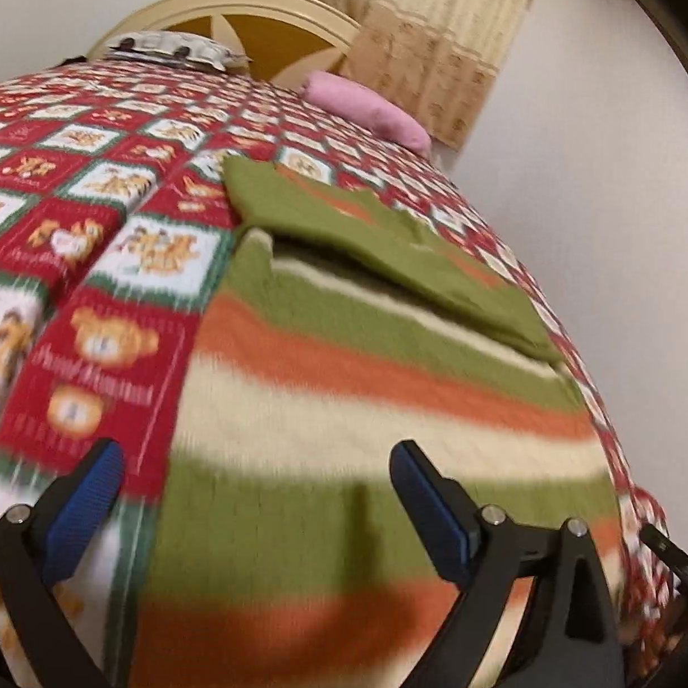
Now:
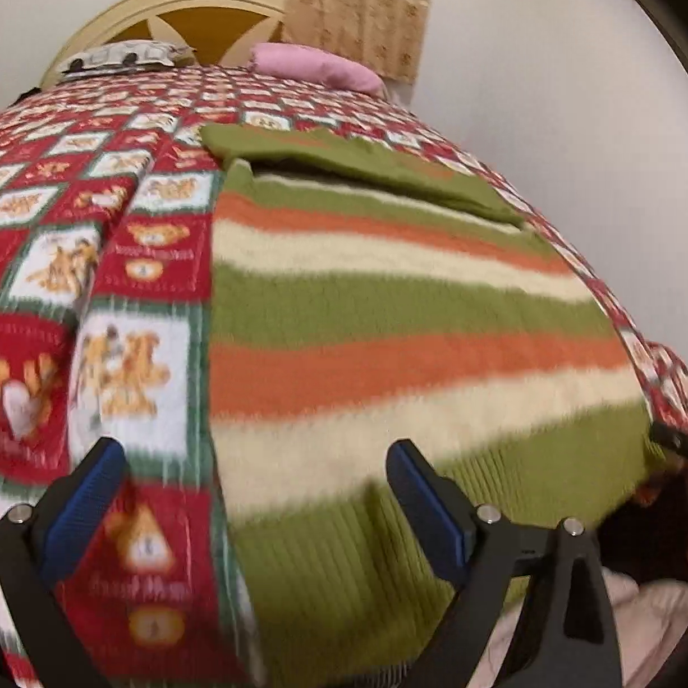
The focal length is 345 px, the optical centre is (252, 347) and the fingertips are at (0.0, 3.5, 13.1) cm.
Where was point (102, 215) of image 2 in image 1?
[54, 272]
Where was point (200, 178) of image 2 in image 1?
[202, 238]
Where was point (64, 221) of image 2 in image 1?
[5, 266]
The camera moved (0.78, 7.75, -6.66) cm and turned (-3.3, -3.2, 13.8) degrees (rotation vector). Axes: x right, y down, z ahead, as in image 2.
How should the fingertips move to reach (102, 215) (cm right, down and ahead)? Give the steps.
Match in image 1: (54, 272)
Lens distortion: too large to triangulate
Depth by eye ≈ 23.7 cm
Right of the camera ≈ -11.7 cm
Down from the camera ≈ -10.3 cm
From the fingertips = (right, down, depth) − fingertips = (-11.7, -10.3, 23.7) − (0.0, 3.5, 13.1) = (-11.7, -13.8, 10.6) cm
Would closing now pinch that exact spot? no
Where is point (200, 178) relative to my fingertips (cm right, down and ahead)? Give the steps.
Match in image 1: (202, 238)
Lens distortion: too large to triangulate
Depth by eye ≈ 28.5 cm
Right of the camera ≈ -4.7 cm
Down from the camera ≈ -15.5 cm
From the fingertips = (right, down, depth) − fingertips = (-4.7, -15.5, 28.5) − (0.0, 3.5, 13.1) = (-4.7, -19.0, 15.4) cm
Would closing now pinch that exact spot? no
